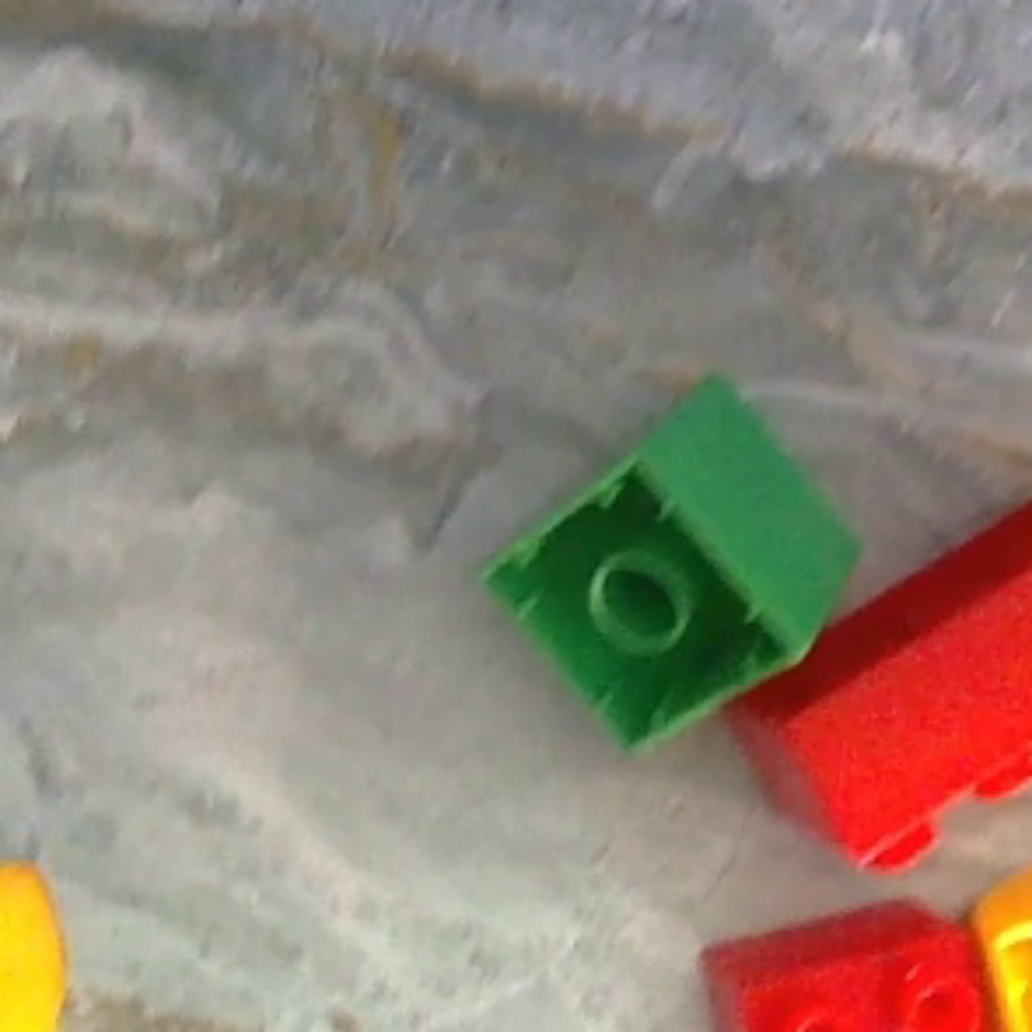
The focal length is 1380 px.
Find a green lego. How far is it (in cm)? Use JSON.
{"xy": [690, 575], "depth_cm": 16.9}
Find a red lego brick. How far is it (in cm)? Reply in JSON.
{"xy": [925, 701], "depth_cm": 16.4}
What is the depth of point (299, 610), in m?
0.182
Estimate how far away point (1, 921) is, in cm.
8.6
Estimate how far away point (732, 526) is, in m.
0.165
